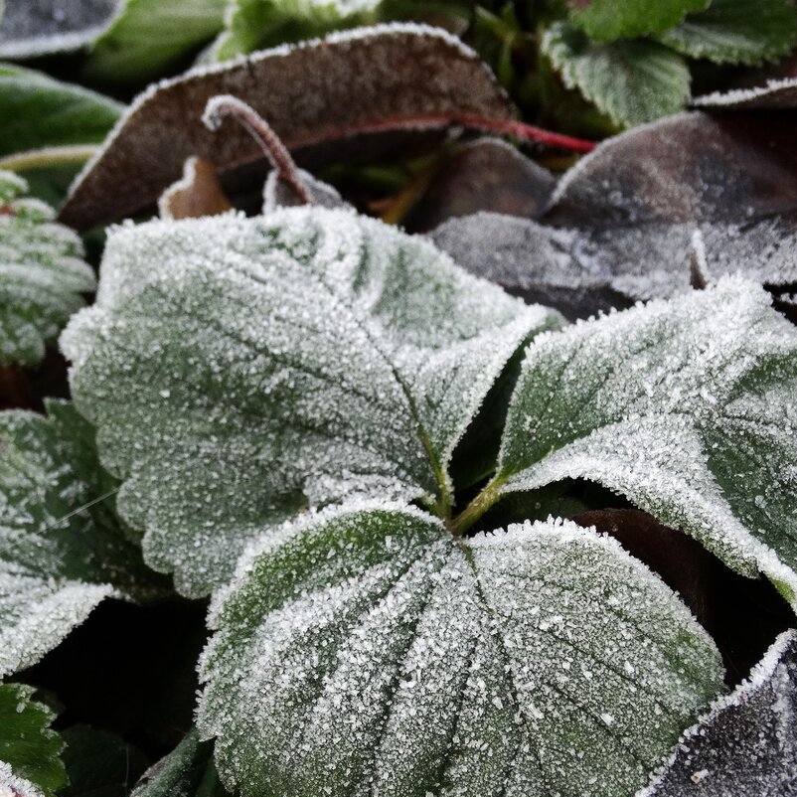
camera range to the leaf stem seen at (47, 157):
19 centimetres
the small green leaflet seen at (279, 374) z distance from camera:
14 centimetres
